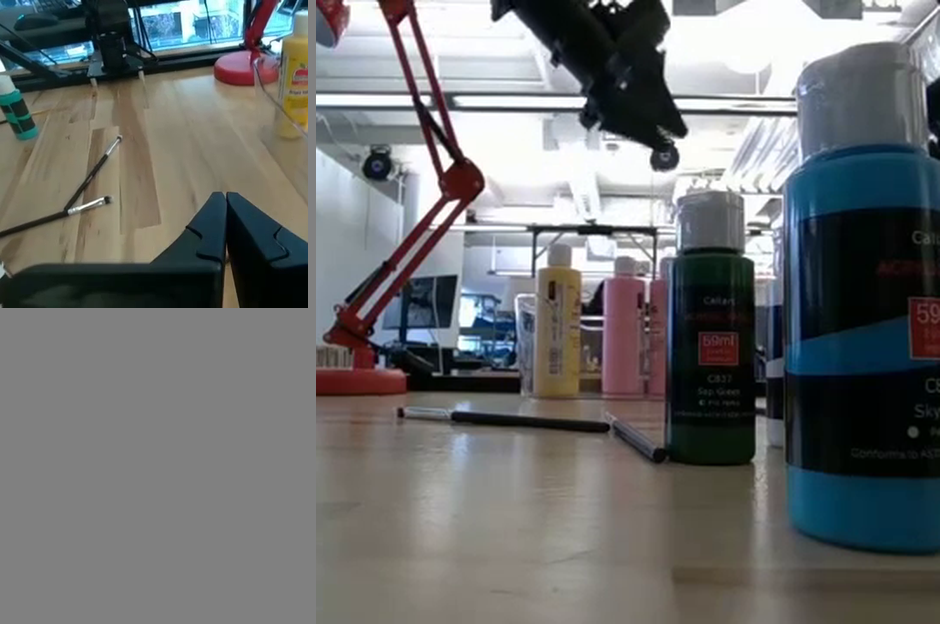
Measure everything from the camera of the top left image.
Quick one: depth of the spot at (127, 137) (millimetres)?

453 millimetres

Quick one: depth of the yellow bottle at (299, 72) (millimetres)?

319 millimetres

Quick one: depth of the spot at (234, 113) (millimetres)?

464 millimetres

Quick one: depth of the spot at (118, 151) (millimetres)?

425 millimetres

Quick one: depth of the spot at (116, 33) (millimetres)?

622 millimetres

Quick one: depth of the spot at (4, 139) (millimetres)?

502 millimetres

